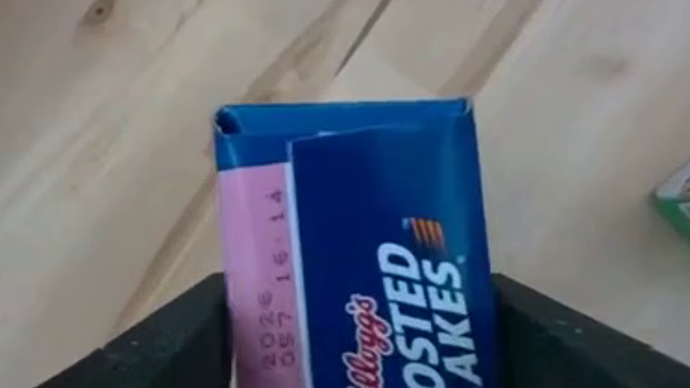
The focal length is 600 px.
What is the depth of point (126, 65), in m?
0.21
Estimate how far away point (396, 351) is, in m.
0.09
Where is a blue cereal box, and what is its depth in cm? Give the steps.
Location: (361, 292)
Opposite edges: (234, 324), (494, 303)
Span in the image = √((494 - 234)² + (324 - 303)²) = 261 px
Physical span ≈ 3.9 cm
Distance = focal length × physical span / span in the image = 600 × 3.9 / 261 = 9.0 cm
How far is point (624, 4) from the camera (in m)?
0.21
